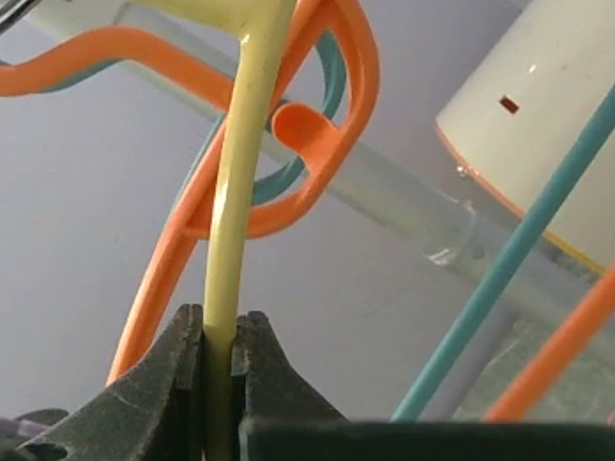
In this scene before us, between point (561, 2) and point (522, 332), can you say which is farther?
point (522, 332)

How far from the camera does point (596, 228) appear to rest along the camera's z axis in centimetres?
56.9

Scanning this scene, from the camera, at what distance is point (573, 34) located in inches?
21.68

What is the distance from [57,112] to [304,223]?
0.30 meters

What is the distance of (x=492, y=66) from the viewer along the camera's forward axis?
62.3 cm

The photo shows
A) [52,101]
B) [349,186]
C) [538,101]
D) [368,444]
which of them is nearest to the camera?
[368,444]

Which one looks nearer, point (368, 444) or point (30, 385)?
point (368, 444)

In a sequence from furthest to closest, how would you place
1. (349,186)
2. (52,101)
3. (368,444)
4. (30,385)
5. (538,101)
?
(30,385), (52,101), (538,101), (349,186), (368,444)

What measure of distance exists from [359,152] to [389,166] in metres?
0.01

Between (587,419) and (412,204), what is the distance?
0.54 meters

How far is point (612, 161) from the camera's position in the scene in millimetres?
548

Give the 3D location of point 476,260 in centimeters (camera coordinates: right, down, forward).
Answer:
(5.4, 1.0, 23.0)

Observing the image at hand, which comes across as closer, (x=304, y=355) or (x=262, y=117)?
(x=262, y=117)

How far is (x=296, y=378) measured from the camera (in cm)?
10.0

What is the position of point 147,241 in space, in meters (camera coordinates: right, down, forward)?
(-0.183, 0.012, 0.785)

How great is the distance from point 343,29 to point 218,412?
0.09 metres

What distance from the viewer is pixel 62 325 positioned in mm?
787

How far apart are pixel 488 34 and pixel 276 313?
1.325 feet

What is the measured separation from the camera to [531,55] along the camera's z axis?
57.8 cm

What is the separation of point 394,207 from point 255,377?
13.1cm

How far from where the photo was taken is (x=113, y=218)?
0.77m

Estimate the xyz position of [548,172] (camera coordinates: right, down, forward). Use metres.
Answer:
(0.188, -0.045, 0.558)

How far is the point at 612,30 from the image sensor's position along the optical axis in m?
0.53
